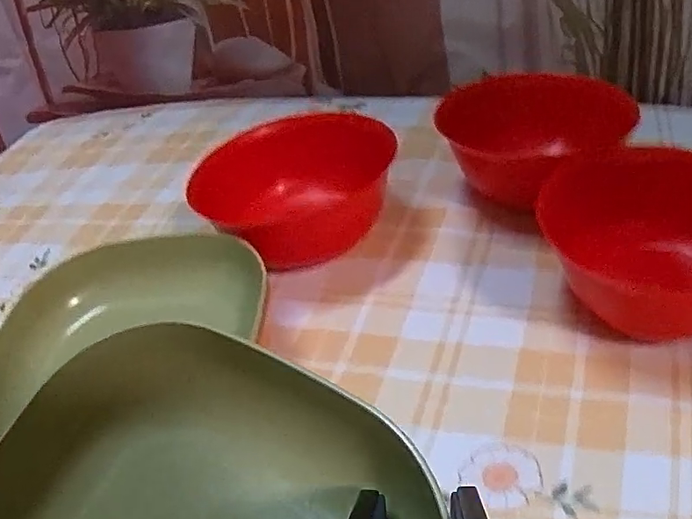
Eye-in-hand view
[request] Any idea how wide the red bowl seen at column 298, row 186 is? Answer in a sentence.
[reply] The red bowl seen at column 298, row 186 has a width of 10.4 centimeters.
